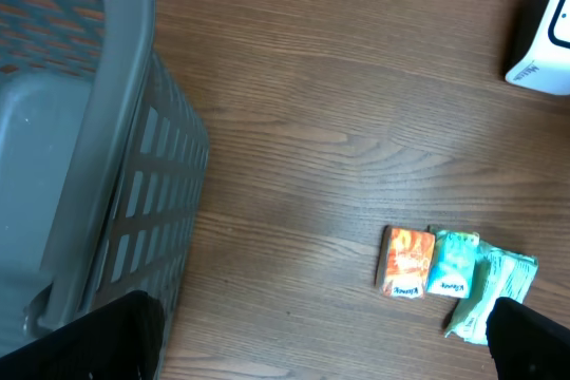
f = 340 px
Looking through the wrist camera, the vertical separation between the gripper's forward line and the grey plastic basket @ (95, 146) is 4 cm up.
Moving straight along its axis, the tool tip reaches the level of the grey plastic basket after 4 cm.
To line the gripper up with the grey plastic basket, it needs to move 8 cm to the left.
